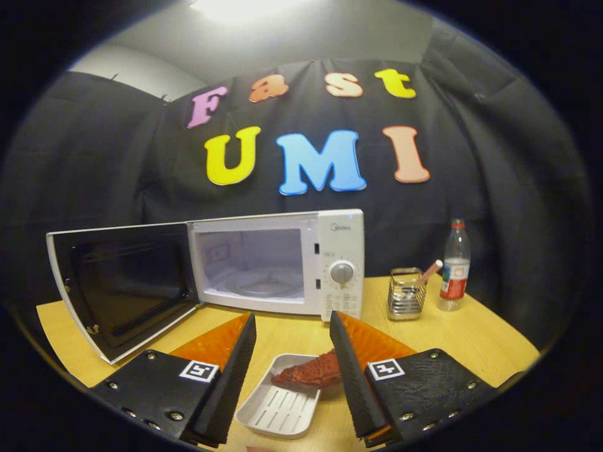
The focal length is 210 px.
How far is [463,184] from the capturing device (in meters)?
0.639

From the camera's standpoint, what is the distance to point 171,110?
983mm

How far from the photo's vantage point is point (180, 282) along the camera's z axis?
0.411 meters

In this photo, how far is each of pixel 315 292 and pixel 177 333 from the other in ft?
0.987

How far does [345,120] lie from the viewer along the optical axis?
77.2 centimetres

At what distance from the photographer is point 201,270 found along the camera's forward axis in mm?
439

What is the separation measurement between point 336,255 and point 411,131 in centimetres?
78.0

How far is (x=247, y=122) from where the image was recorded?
0.869 m

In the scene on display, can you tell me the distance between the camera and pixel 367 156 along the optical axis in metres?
0.748

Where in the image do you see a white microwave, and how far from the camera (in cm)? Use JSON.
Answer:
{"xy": [325, 257], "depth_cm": 33.7}

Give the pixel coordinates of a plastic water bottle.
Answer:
[455, 266]

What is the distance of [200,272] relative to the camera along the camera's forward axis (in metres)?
0.435

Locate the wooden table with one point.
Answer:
[476, 339]

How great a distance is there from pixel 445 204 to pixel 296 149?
66.0 cm

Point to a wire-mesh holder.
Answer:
(407,293)

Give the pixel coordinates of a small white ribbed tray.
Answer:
(279, 408)

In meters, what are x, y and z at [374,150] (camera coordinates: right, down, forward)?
(0.296, -0.352, 0.744)

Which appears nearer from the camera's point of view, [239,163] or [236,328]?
[236,328]

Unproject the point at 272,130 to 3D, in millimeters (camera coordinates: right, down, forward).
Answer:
(-128, -496, 835)

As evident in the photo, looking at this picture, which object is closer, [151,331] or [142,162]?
[151,331]

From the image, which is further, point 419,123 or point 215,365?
point 419,123

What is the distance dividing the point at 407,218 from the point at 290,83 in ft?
3.147
